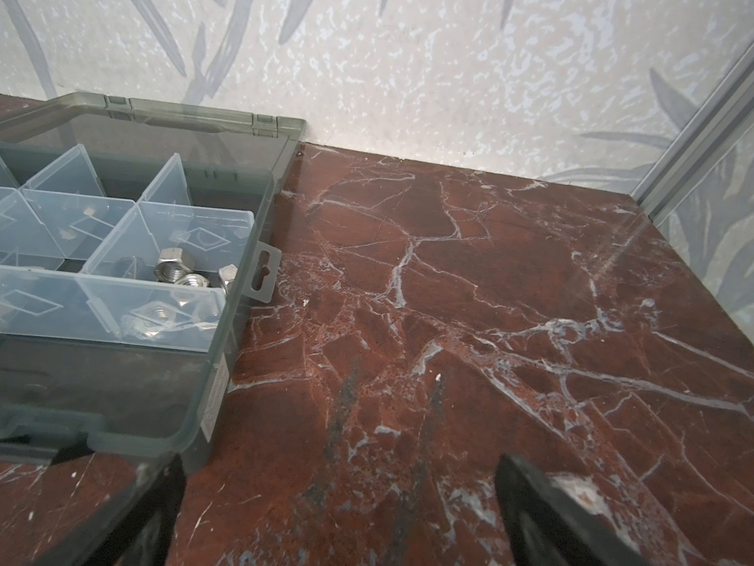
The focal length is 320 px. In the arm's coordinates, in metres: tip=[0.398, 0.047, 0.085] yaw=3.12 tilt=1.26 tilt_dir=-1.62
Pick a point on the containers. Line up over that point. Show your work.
Containers: pixel (110, 245)
Going straight down, the gripper lands at: (319, 526)
Error right in the image ≈ -0.121 m
Error up in the image ≈ 0.108 m
Image right, in the arm's axes = (cos(yaw), sin(yaw)) = (cos(3.12), sin(3.12)) = (-1.000, 0.022)
Image up, in the arm's axes = (-sin(yaw), cos(yaw)) = (-0.022, -1.000)
Move = error right × image right + error up × image up = -0.121 × (-1.000, 0.022) + 0.108 × (-0.022, -1.000) = (0.119, -0.111) m
New position = tip + move = (0.398, 0.047) + (0.119, -0.111) = (0.517, -0.064) m
Length of the move = √(0.119² + (-0.111)²) = 0.163 m
Lined up before the move (within 0.02 m)? 0.163 ≥ 0.02, so no
